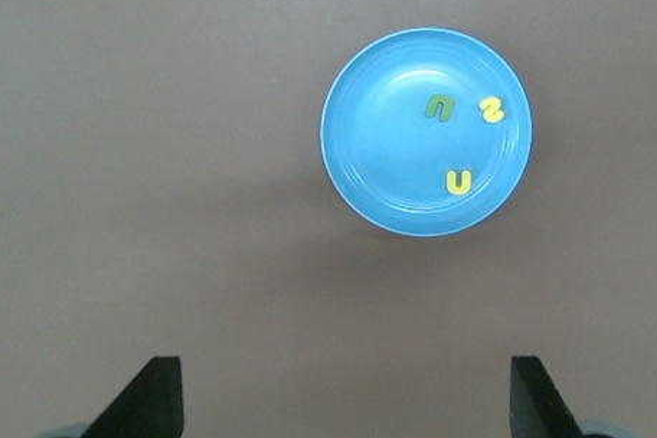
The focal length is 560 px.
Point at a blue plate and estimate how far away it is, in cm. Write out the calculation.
Location: (425, 118)
Edge pixels: (351, 206), (500, 57)
Size in pixels = √((500 − 351)² + (206 − 57)²) = 211 px
Real size ≈ 19.7 cm
Depth = focal length × real size ÷ size in pixels = 560 × 19.7 ÷ 211 = 52.3 cm
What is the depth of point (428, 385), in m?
0.596
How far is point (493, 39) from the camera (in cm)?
53.1
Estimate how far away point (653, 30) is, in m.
0.531
